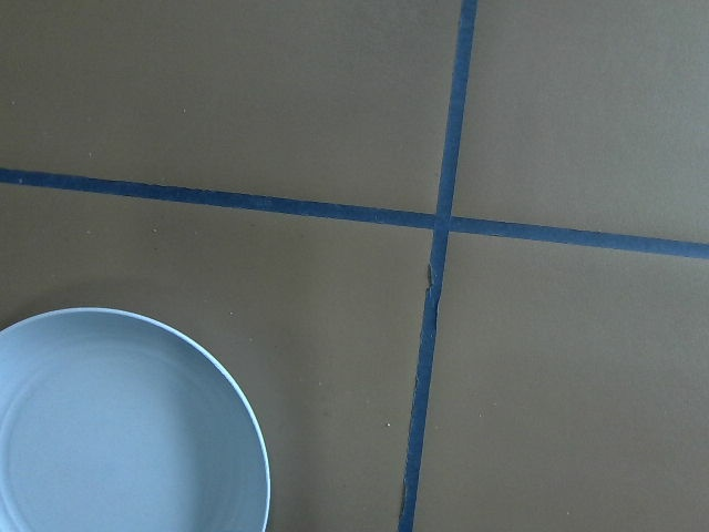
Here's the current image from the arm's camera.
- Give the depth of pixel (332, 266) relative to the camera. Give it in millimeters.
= 347
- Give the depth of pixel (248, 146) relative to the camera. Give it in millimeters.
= 344
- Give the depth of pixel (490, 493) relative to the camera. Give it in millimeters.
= 353
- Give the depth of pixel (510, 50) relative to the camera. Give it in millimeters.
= 338
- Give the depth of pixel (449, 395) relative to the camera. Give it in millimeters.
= 350
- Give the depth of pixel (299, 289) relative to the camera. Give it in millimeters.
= 349
